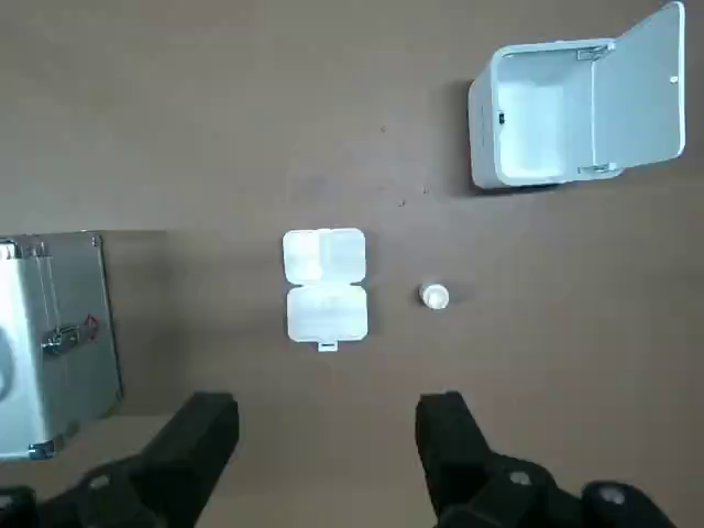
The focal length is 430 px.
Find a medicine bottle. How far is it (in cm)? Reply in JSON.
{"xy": [435, 296], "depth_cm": 55.1}
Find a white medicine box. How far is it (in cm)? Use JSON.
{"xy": [326, 285], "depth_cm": 58.6}
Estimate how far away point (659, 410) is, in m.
0.627
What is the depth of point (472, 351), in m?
0.614
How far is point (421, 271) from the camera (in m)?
0.599
